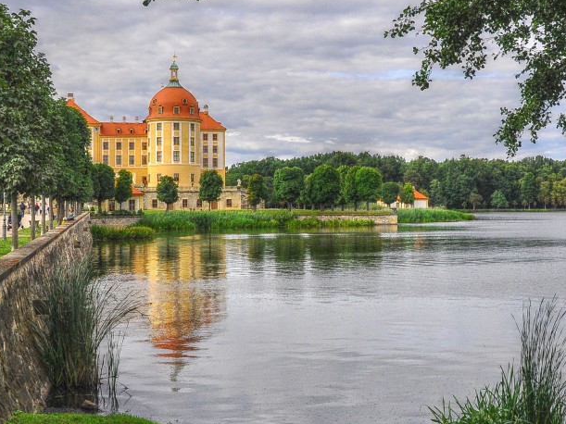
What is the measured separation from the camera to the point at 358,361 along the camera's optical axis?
12.7 meters

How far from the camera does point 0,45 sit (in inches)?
552

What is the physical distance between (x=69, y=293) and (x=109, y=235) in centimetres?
4551

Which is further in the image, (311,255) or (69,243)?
(311,255)

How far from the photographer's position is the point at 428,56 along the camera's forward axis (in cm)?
886

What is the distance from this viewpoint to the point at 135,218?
65600 mm

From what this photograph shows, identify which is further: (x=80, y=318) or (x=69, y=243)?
(x=69, y=243)

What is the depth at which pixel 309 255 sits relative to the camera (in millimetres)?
37509

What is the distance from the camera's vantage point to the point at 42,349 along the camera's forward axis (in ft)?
32.5

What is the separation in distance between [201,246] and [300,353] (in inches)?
1238

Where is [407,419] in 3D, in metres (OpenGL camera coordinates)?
(1.56, -2.59, -8.97)

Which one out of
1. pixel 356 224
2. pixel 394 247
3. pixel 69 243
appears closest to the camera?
pixel 69 243

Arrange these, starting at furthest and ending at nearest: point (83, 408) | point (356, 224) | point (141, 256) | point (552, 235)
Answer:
point (356, 224) → point (552, 235) → point (141, 256) → point (83, 408)

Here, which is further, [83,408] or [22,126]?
[22,126]

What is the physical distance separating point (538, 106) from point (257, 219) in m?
62.7

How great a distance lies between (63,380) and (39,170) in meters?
10.6

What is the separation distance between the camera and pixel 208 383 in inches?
440

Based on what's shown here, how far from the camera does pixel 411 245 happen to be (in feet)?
147

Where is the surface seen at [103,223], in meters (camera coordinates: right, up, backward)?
(-14.32, -0.88, -61.17)

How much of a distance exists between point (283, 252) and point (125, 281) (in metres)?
15.4

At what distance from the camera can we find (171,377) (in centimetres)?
1158

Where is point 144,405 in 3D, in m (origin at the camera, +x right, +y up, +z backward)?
(-1.76, -2.51, -9.85)

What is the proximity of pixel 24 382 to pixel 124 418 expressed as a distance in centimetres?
125
